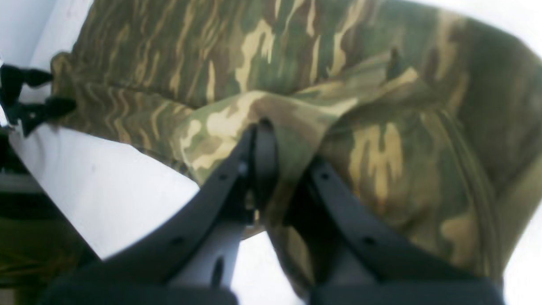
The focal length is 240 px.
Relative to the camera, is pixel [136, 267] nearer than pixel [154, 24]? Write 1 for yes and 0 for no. 1
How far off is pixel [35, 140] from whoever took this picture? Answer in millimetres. 528 millimeters
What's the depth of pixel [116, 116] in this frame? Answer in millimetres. 367 millimeters
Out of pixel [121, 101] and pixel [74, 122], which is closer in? pixel [121, 101]
